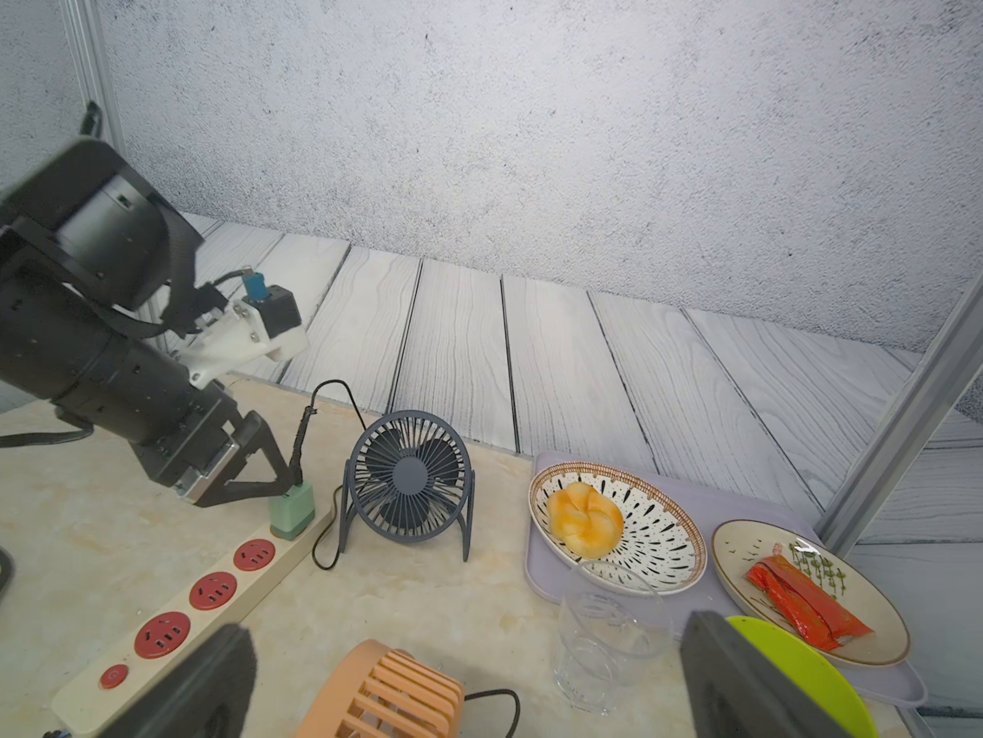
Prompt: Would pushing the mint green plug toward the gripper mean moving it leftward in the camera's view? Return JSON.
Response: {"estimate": "no"}

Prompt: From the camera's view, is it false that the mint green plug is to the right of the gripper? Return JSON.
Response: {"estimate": "yes"}

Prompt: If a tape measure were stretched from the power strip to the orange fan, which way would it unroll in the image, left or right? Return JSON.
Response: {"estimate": "right"}

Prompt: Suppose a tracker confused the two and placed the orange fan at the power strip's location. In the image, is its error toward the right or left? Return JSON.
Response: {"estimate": "left"}

